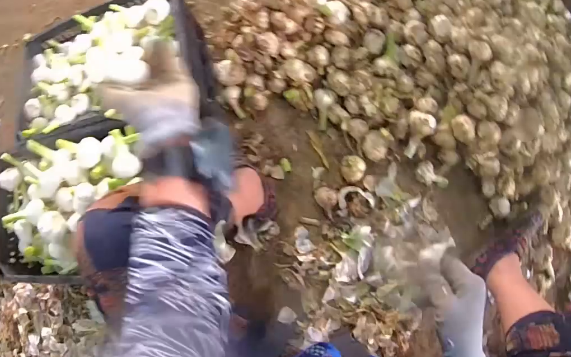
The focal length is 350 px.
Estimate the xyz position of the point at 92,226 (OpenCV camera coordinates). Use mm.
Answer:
(-197, 54, 315)

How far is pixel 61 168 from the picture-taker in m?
0.552

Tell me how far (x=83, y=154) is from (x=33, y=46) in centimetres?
41.2

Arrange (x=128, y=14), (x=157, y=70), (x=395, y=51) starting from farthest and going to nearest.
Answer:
(x=395, y=51) → (x=128, y=14) → (x=157, y=70)

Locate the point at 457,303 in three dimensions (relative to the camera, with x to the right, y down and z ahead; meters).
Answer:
(0.189, 0.135, 0.321)

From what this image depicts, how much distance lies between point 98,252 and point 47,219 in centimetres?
30.9

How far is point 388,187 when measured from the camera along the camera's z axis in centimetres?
70.6

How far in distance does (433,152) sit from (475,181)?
12.5 centimetres

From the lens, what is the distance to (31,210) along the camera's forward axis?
553 millimetres

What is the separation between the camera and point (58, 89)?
1.998 ft

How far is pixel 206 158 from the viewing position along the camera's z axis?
0.323 meters

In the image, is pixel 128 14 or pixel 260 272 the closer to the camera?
pixel 128 14

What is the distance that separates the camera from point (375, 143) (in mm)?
711

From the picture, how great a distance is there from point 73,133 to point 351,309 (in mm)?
643

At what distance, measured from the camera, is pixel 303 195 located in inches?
29.71

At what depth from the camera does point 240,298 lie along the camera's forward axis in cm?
70.7

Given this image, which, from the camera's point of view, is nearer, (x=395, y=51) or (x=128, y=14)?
(x=128, y=14)

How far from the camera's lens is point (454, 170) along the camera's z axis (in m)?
0.711

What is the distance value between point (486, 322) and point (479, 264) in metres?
0.161

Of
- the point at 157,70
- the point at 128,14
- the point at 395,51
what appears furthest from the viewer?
the point at 395,51

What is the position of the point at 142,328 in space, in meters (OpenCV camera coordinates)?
(-0.118, 0.135, 0.263)

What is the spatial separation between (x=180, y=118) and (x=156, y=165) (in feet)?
0.186
